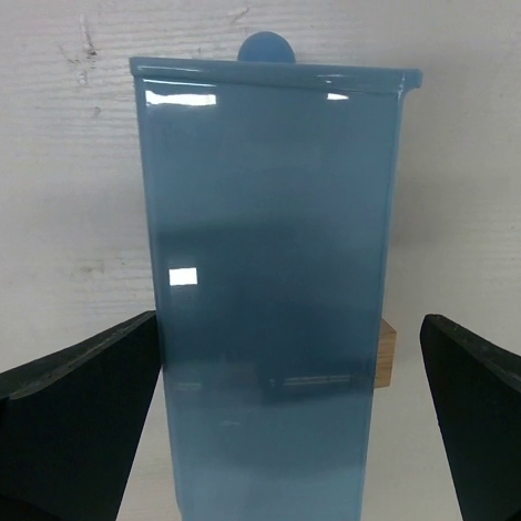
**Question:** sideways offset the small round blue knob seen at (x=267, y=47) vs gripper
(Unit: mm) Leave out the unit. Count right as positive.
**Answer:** -11

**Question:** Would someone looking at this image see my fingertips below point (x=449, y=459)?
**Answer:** no

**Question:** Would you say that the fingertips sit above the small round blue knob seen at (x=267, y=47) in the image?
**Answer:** no

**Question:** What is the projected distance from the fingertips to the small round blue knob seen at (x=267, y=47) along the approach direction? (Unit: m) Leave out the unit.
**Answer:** 0.096

